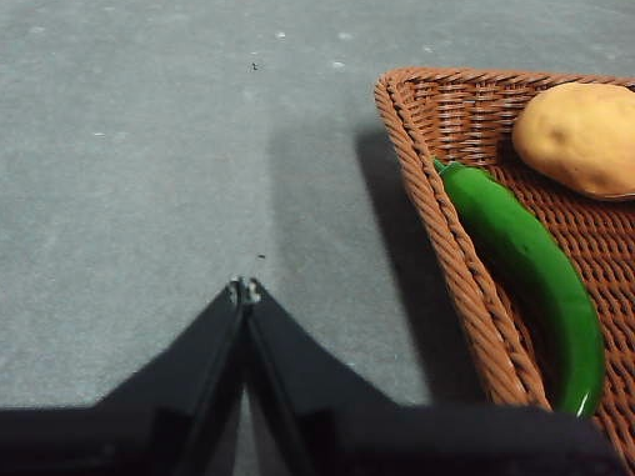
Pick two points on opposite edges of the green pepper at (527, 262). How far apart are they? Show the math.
Physical span ≈ 12.6 cm
Edge pixels: (480, 168), (597, 402)
Apparent span = √((597 − 480)² + (402 − 168)²) = 262 px
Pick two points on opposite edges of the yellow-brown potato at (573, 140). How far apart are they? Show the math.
Physical span ≈ 6.1 cm
Edge pixels: (573, 83), (573, 189)
Apparent span = 189 − 83 = 106 px
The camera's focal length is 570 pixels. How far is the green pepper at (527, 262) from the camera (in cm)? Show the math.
Distance from the camera = focal length × physical span / apparent span = 570 × 12.6 / 262 = 27.4 cm
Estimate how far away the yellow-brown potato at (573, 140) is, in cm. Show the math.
Distance from the camera = focal length × physical span / apparent span = 570 × 6.1 / 106 = 32.8 cm
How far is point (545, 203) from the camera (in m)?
0.34
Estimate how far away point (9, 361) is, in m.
0.25
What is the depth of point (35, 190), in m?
0.34
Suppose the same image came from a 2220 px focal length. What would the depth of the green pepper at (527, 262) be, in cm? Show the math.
Distance from the camera = focal length × physical span / apparent span = 2220 × 12.6 / 262 = 106.8 cm
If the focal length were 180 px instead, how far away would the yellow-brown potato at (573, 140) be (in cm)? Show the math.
Distance from the camera = focal length × physical span / apparent span = 180 × 6.1 / 106 = 10.4 cm
